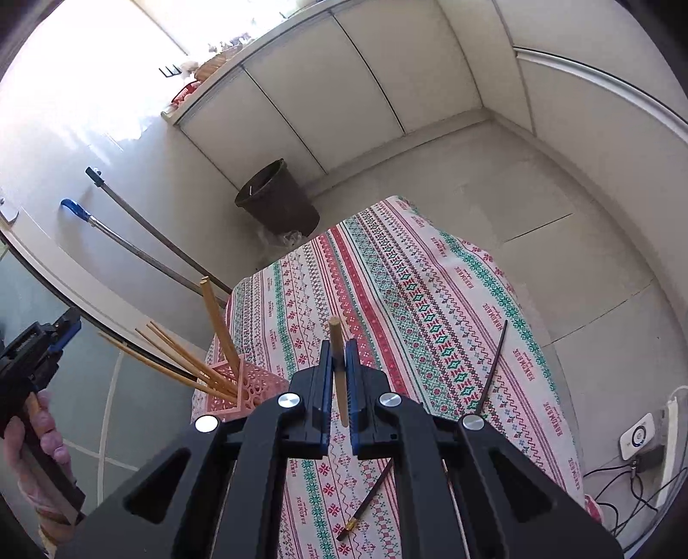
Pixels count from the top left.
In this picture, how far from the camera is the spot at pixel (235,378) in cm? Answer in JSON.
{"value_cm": 33.4}
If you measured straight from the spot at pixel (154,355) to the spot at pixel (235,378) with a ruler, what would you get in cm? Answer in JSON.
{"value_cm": 30.1}
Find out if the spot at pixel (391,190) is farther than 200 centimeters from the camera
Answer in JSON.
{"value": false}
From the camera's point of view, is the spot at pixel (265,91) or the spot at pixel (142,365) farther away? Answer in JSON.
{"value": "spot at pixel (265,91)"}
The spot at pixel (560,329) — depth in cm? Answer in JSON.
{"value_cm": 41.0}
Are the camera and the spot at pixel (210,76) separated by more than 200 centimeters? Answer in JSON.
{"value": false}
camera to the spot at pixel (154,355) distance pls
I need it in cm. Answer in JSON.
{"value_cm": 47.1}
